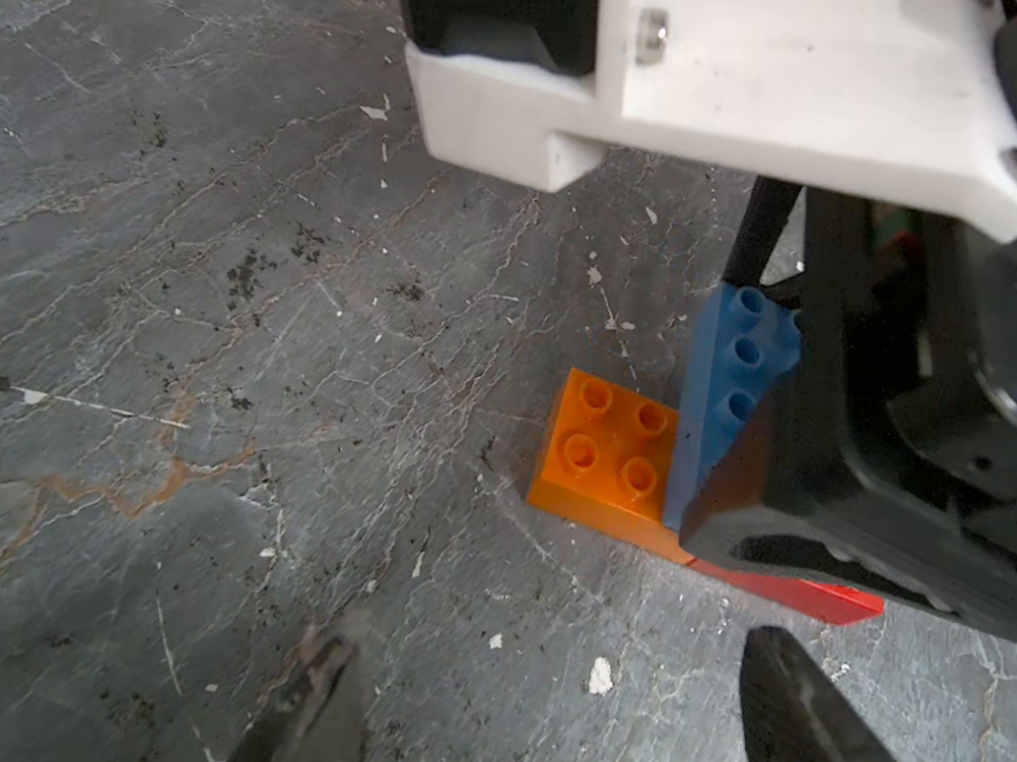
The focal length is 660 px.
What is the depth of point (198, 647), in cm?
14.7
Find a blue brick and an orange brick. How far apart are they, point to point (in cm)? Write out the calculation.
Blue brick: at (741, 357), depth ≈ 17.8 cm
Orange brick: at (603, 473), depth ≈ 17.1 cm
Difference across the image ≈ 4.6 cm
Depth difference = 17.8 - 17.1 = 0.7 cm
Straight-line distance = sqrt(difference across the image^2 + depth difference^2) = sqrt(4.6^2 + 0.7^2) = 4.7 cm
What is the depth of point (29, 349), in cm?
16.8
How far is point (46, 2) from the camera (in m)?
0.222
